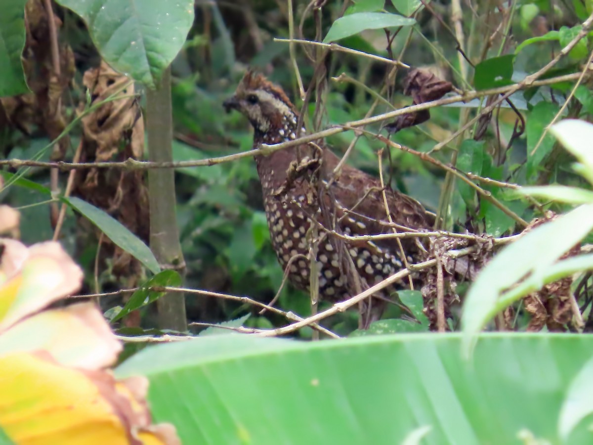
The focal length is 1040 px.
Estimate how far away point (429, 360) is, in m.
0.406
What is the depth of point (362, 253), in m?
0.763
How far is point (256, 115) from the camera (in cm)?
84.8
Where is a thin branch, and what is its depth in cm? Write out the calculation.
Position in the image: (214, 295)
Opposite edges: (74, 295), (338, 335)
Size in the image = √((338 - 74)² + (335 - 295)²) = 267 px
True size ≈ 14.5 cm
Distance from the camera = focal length · true size / size in the image = 1040 · 14.5 / 267 = 56.5 cm
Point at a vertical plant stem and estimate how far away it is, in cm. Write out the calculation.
Position in the image: (163, 203)
Opposite edges: (165, 70), (172, 328)
Size in the image = √((172 - 165)² + (328 - 70)²) = 258 px
True size ≈ 16.6 cm
Distance from the camera = focal length · true size / size in the image = 1040 · 16.6 / 258 = 66.9 cm
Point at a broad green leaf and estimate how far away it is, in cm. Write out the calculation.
Position in the image: (116, 233)
Opposite edges: (63, 198), (159, 267)
Size in the image = √((159 - 63)² + (267 - 198)²) = 118 px
True size ≈ 6.8 cm
Distance from the camera = focal length · true size / size in the image = 1040 · 6.8 / 118 = 59.9 cm
